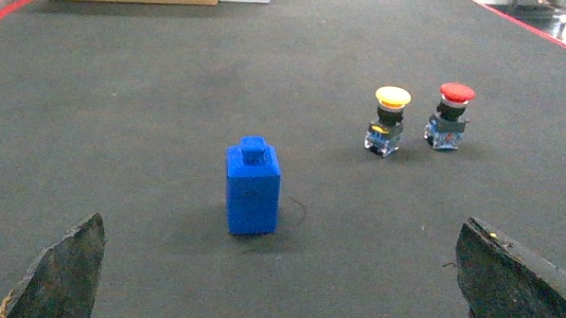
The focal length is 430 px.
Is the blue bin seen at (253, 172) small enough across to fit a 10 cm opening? Yes.
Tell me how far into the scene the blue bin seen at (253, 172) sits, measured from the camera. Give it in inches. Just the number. 14.6
